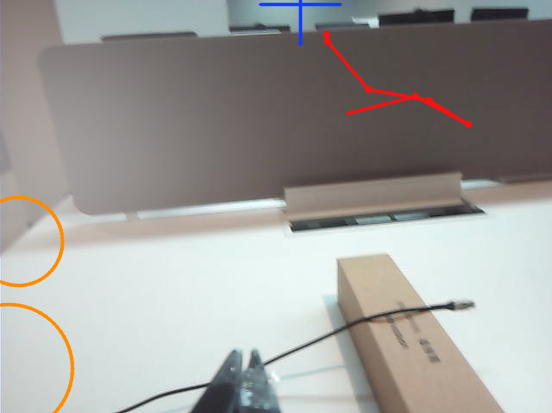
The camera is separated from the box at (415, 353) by 33.2 cm.
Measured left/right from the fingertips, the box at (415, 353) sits 11.9 cm to the right.
